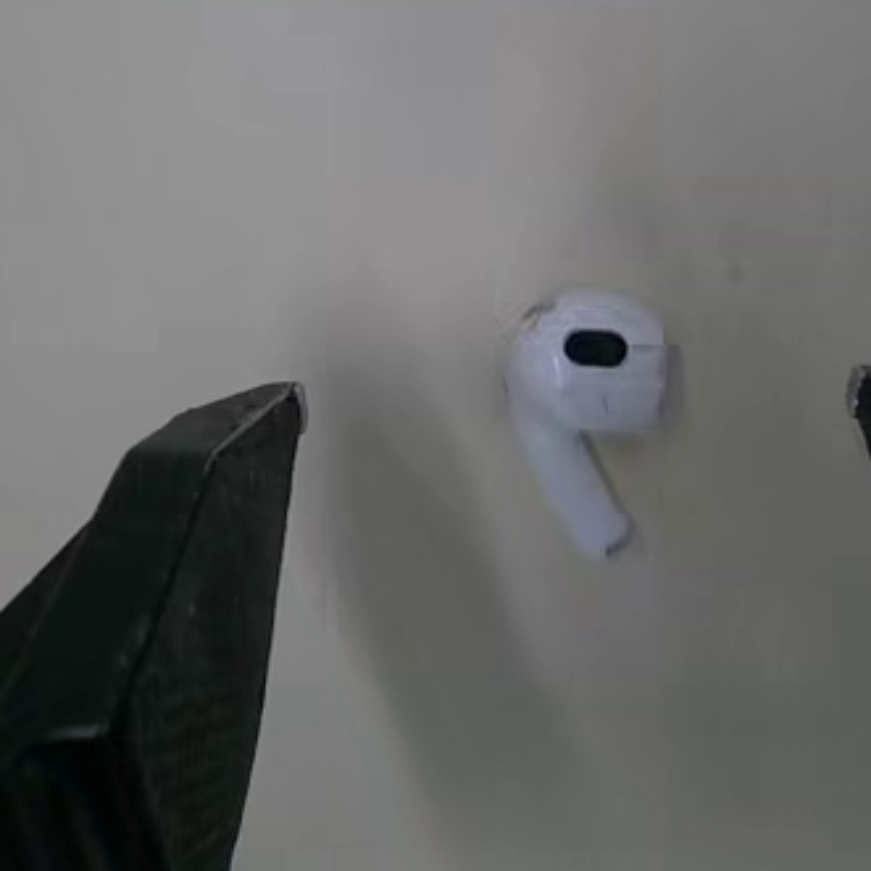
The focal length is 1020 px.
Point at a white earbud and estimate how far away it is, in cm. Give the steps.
Pixel: (590, 356)
Edge pixels: (563, 516), (600, 293)
Apparent size = √((600 − 563)² + (516 − 293)²) = 226 px
Actual size ≈ 2.6 cm
Depth = focal length × actual size ÷ apparent size = 1020 × 2.6 ÷ 226 = 11.7 cm
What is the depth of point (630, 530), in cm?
11.4
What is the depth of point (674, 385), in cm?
11.1
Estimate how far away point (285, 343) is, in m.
0.114
